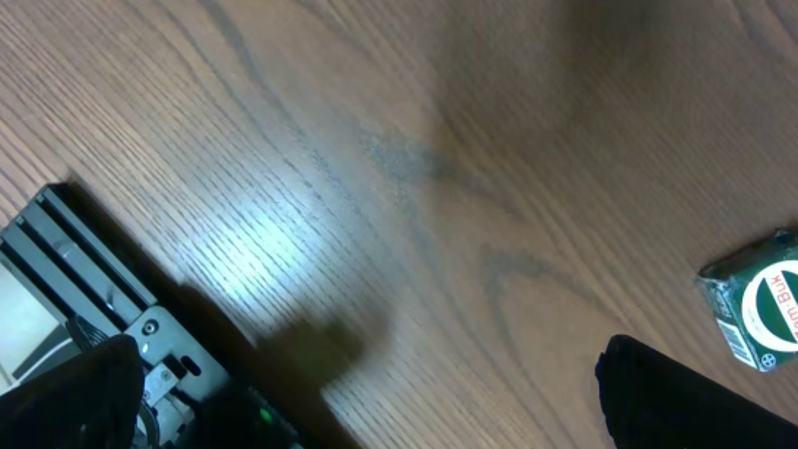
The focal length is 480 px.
the packet at (772,303) sideways distance from gripper: 24.6cm to the right
the packet at (772,303) depth along approach from the jaw tips: 15.7cm
